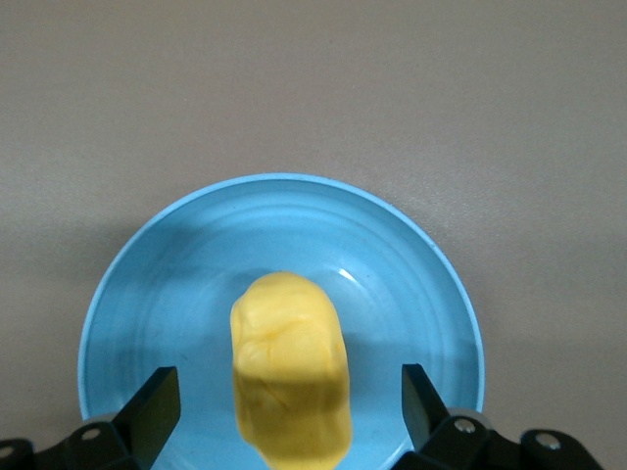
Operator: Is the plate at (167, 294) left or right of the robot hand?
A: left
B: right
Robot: A
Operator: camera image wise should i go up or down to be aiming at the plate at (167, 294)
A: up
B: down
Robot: A
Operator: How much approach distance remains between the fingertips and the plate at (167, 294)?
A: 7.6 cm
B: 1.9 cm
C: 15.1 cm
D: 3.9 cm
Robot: D
